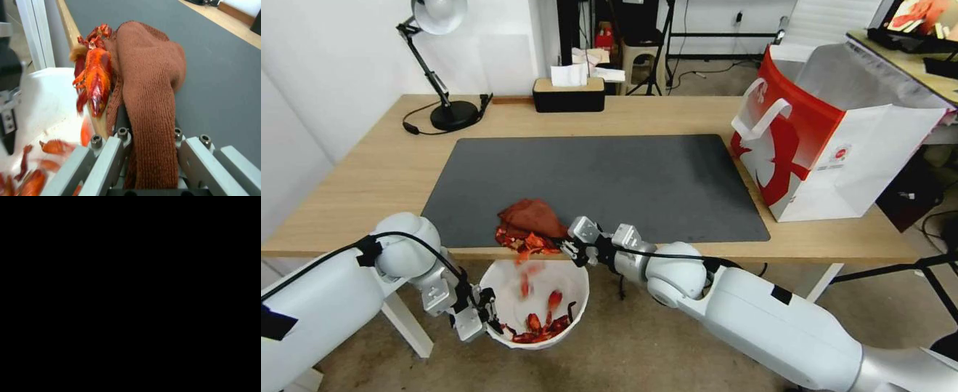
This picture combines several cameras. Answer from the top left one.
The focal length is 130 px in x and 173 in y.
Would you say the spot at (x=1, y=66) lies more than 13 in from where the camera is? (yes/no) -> no
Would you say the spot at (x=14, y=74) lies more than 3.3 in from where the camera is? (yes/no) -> yes
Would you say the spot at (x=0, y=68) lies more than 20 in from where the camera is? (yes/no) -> no
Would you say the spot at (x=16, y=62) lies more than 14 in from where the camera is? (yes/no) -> no
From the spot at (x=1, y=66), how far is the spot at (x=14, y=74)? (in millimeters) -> approx. 17 mm
